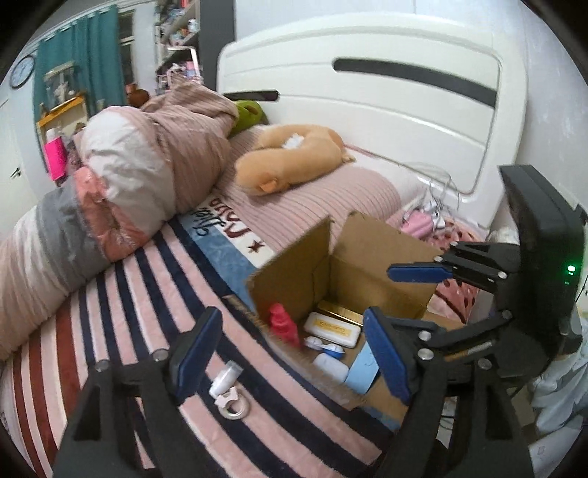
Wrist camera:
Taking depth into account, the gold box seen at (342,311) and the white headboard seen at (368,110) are 59.9 centimeters apart.
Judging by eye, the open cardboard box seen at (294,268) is 25.7 centimeters from the camera.
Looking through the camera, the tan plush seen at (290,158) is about 49.1 centimeters away.
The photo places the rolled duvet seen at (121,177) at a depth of 37.1 centimeters.
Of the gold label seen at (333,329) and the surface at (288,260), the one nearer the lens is the surface at (288,260).
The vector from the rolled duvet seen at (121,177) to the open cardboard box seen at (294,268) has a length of 43.6 centimeters.
